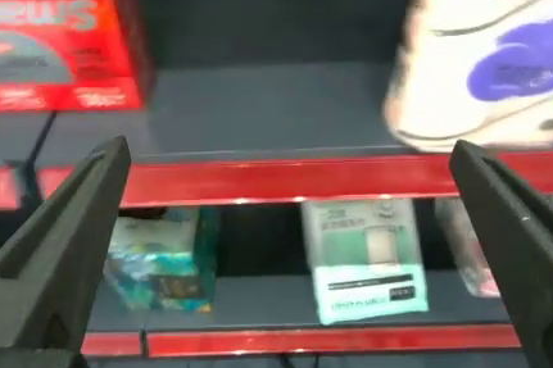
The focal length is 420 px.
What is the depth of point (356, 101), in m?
0.408
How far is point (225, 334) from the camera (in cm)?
64.7
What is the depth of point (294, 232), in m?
0.760
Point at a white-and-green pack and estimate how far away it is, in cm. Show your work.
Position in the image: (359, 232)
Edges: (311, 264), (418, 249)
Apparent span = sqrt((418 - 311)^2 + (264 - 249)^2) = 108 px
Real span ≈ 17.1 cm
Depth = focal length * real span / apparent span = 420 * 17.1 / 108 = 66.5 cm
